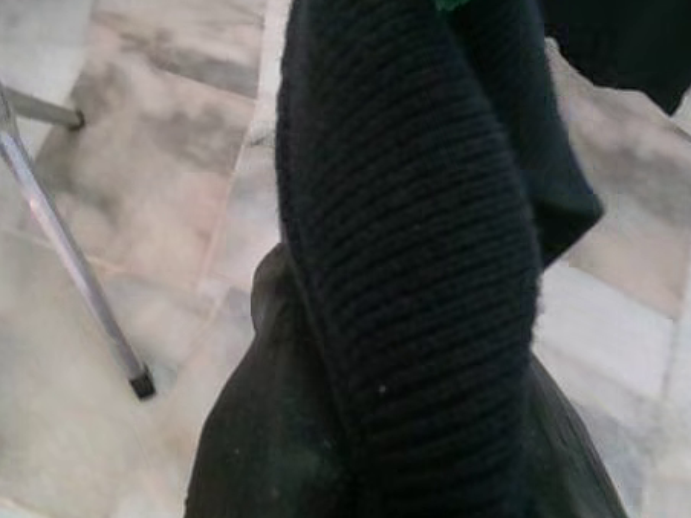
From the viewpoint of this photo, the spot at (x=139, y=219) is 822 millimetres away.
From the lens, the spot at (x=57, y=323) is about 757 millimetres away.
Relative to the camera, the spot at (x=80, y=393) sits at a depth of 717 millimetres.
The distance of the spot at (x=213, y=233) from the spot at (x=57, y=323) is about 226 millimetres.
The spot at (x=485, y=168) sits 57 millimetres from the camera.
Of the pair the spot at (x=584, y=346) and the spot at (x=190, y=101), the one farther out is the spot at (x=190, y=101).
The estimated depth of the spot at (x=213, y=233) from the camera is 812 millimetres.
